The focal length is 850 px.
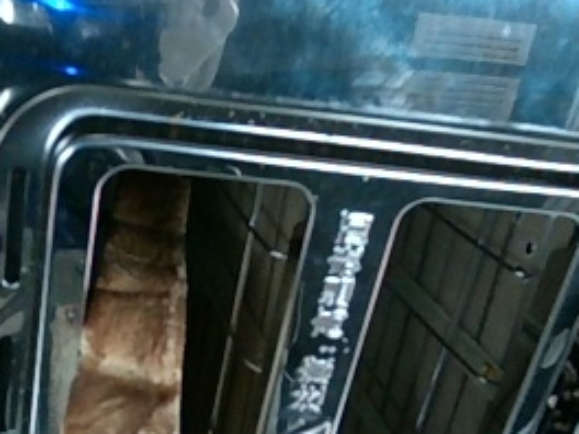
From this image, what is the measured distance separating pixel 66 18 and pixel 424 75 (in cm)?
5.5

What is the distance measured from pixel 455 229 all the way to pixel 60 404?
0.087 meters

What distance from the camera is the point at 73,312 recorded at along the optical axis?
142 mm

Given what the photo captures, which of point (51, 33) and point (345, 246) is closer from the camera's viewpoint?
point (51, 33)

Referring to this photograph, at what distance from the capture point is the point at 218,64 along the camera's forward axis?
13.1cm

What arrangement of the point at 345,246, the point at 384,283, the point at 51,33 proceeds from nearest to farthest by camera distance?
1. the point at 51,33
2. the point at 345,246
3. the point at 384,283

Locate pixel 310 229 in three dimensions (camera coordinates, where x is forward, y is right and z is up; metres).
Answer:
(0.148, 0.003, -0.002)

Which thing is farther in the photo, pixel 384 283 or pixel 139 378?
pixel 384 283

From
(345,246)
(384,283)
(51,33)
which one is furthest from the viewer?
(384,283)

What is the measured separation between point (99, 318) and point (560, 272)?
0.283 feet

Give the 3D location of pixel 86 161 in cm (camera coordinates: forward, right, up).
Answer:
(13.3, -3.2, 0.9)

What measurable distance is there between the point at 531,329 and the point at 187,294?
2.64 inches

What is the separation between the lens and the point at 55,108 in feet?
0.419

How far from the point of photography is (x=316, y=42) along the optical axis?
13.4cm

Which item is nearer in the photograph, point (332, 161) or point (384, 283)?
point (332, 161)

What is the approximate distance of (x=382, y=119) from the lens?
0.142 metres

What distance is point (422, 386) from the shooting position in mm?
193

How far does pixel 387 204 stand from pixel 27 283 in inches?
2.44

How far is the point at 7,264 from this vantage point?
0.135m

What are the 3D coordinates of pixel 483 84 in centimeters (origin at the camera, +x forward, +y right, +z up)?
(14.4, 2.9, 2.0)

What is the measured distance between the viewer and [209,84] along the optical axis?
0.433ft

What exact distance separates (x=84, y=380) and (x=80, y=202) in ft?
0.096

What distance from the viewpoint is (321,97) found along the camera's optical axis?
137mm
